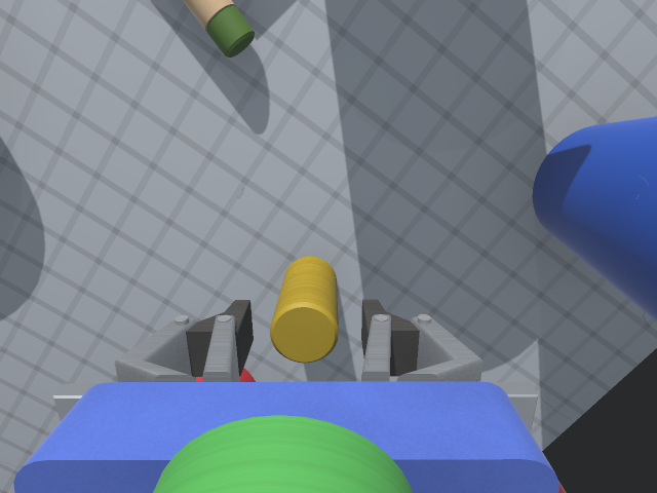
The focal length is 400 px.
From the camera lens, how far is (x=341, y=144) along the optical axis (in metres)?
0.173

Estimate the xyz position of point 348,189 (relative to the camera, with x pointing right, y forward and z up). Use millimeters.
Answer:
(9, 179, 25)

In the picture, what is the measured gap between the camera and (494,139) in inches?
6.77

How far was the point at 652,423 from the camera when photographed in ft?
3.652

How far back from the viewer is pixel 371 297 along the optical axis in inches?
7.68

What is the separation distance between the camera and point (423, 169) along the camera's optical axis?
0.578ft

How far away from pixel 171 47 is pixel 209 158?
45mm

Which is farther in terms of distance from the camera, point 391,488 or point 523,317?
point 523,317

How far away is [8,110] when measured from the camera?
0.556ft

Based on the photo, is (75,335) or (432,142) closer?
(432,142)

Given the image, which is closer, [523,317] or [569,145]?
[569,145]

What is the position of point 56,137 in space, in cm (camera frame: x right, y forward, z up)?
(-11.6, 17.3, 4.7)

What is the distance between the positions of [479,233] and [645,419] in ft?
4.311

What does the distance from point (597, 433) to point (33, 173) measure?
1.407 metres

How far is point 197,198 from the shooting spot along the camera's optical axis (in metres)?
0.181

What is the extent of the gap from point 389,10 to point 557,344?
17.4cm

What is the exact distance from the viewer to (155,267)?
19.1 centimetres
